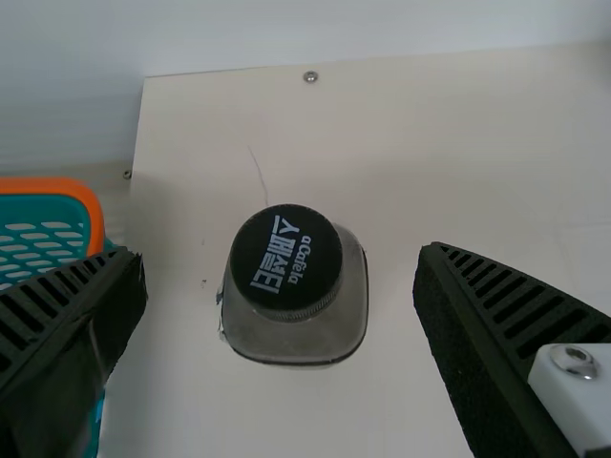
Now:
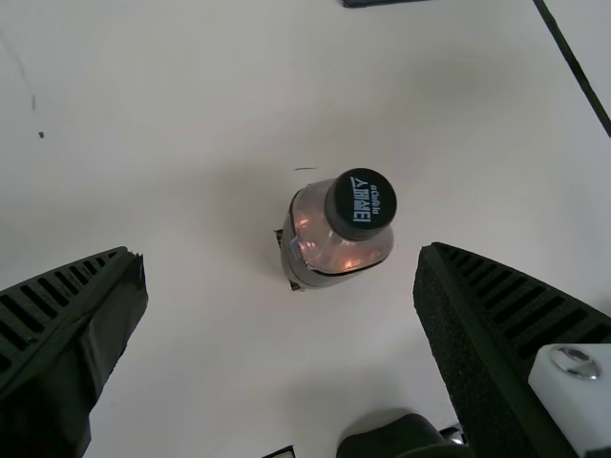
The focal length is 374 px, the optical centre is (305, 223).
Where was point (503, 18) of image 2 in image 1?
out of view
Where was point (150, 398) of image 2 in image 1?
out of view
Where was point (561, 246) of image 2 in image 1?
out of view
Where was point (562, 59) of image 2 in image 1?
out of view
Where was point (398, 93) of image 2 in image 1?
out of view
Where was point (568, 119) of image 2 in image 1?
out of view
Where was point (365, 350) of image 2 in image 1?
out of view
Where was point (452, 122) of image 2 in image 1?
out of view
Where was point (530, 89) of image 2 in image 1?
out of view
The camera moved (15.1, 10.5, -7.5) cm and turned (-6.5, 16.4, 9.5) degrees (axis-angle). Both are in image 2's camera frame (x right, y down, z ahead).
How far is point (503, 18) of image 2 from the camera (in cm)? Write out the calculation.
Same point in image 1: out of view, so can't triangulate
Estimated depth ≈ 51.6 cm
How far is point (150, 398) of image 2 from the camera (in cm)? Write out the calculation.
Same point in image 1: out of view, so can't triangulate
Estimated depth ≈ 30.7 cm
